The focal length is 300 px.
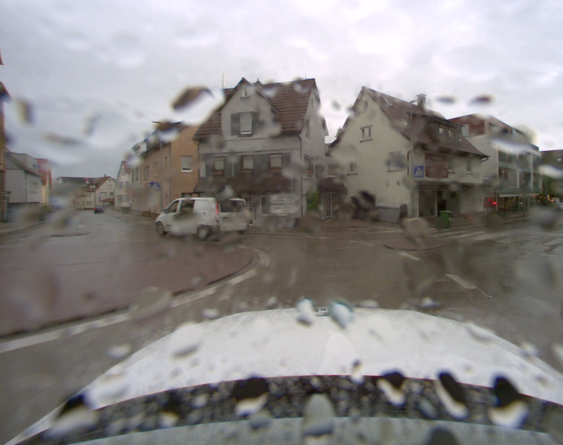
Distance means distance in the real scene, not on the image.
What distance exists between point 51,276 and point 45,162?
84.6 metres

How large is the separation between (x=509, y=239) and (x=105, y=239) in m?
17.3

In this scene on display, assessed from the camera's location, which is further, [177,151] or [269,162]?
[177,151]

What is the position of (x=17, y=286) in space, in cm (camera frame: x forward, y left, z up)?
(578, 438, -101)

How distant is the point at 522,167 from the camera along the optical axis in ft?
112

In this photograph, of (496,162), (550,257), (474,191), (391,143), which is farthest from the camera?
(496,162)

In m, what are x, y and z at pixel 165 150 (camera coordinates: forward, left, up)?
(27.14, 9.96, 6.29)

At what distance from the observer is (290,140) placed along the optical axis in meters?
17.6

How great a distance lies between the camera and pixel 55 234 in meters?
16.6

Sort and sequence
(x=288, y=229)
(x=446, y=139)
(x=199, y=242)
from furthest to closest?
(x=446, y=139), (x=288, y=229), (x=199, y=242)

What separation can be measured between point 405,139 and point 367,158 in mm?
3649

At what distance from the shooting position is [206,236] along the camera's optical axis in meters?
13.1

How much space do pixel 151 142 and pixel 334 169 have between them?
21.3 m

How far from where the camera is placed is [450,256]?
25.7 ft

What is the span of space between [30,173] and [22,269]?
46238 mm

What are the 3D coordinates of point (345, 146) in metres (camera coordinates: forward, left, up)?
(24.20, -5.45, 6.35)

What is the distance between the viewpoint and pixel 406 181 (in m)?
19.4

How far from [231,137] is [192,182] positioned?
9.20 meters

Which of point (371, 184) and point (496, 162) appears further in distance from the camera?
point (496, 162)

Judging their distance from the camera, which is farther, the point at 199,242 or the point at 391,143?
the point at 391,143

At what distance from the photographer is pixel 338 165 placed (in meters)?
24.7

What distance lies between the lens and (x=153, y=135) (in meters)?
32.8

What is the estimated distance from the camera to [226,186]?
740 inches
